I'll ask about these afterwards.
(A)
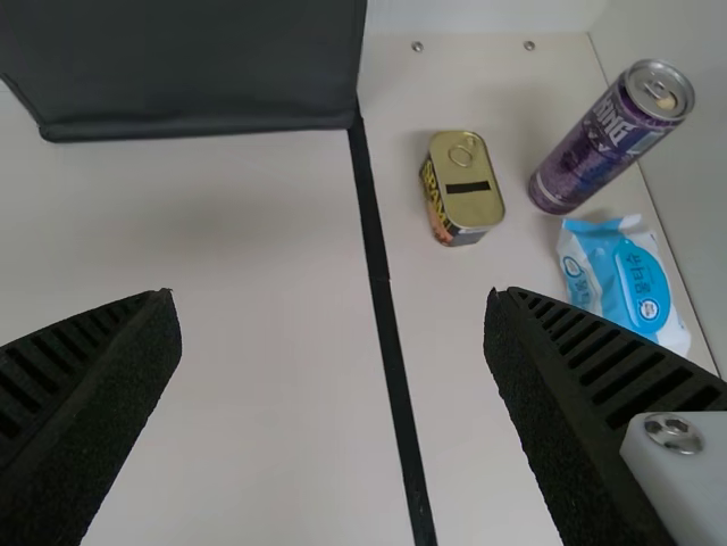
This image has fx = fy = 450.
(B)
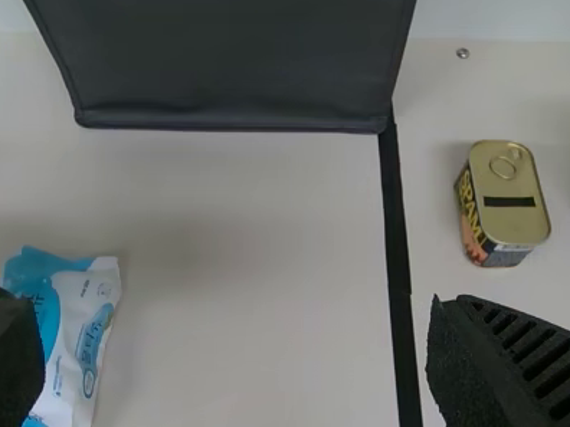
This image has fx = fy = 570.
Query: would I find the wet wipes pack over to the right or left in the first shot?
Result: Right.
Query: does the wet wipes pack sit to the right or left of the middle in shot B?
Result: Left.
